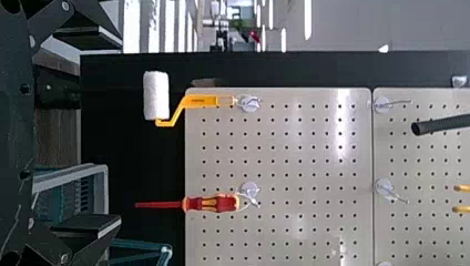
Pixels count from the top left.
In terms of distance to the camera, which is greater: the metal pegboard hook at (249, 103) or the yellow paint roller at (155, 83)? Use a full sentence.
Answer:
Depth comparison of the metal pegboard hook at (249, 103) and the yellow paint roller at (155, 83): the farther is the metal pegboard hook.
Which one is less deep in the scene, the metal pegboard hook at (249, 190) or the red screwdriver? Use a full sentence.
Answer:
Between the metal pegboard hook at (249, 190) and the red screwdriver, the one that comes first in depth is the red screwdriver.
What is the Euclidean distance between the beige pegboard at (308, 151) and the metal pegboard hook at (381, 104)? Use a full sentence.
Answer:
Measured in 3D, the distance from the beige pegboard at (308, 151) to the metal pegboard hook at (381, 104) is 7.3in.
